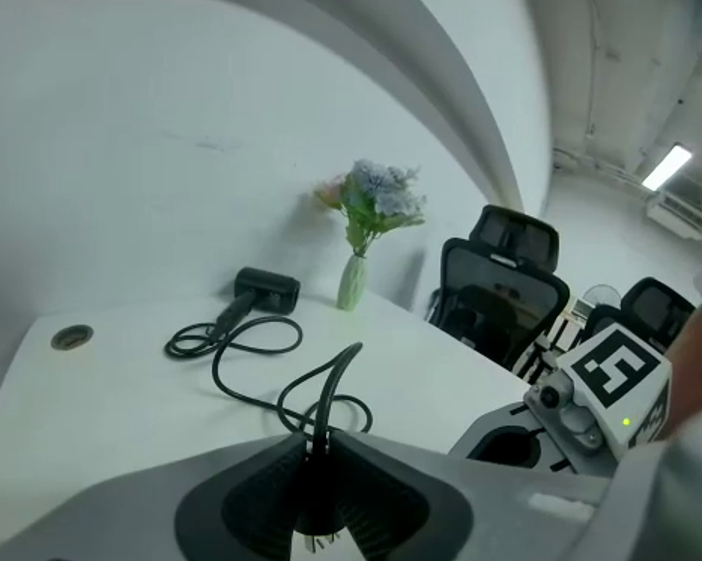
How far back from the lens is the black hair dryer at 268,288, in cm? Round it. 40 cm
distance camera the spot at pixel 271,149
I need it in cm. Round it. 42 cm
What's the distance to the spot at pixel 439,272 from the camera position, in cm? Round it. 126 cm
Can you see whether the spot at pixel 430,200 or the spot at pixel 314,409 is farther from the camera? The spot at pixel 430,200
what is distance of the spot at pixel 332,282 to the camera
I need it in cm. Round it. 67 cm
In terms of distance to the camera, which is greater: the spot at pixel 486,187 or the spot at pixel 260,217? The spot at pixel 486,187
